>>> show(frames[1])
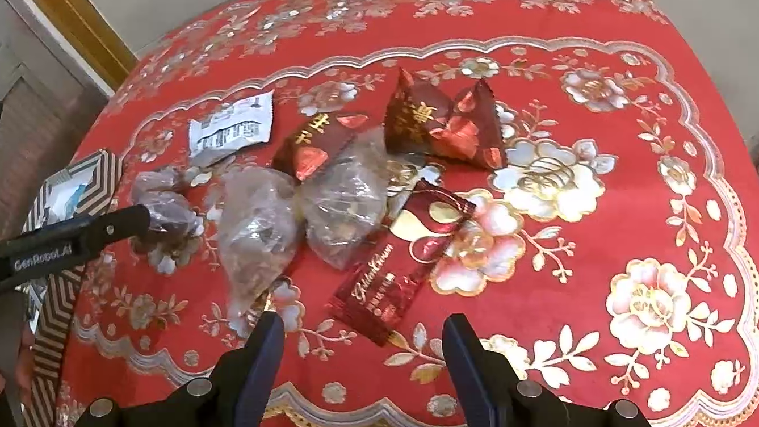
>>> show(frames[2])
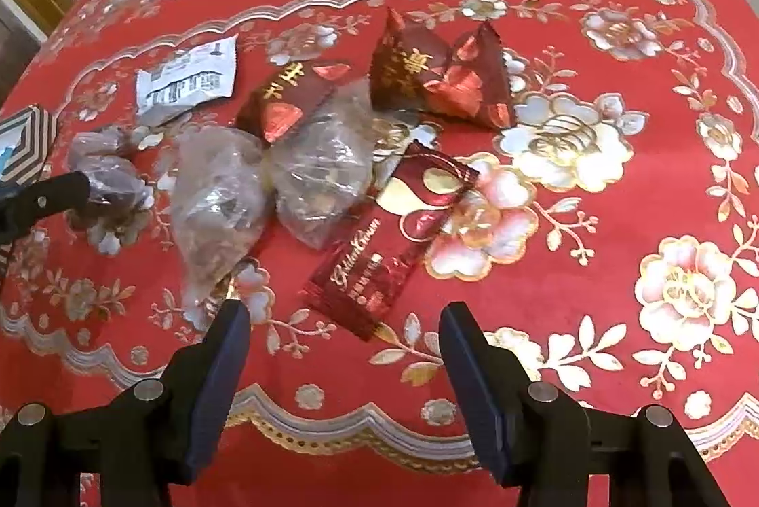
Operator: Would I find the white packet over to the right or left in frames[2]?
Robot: left
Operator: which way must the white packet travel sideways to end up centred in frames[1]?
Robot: right
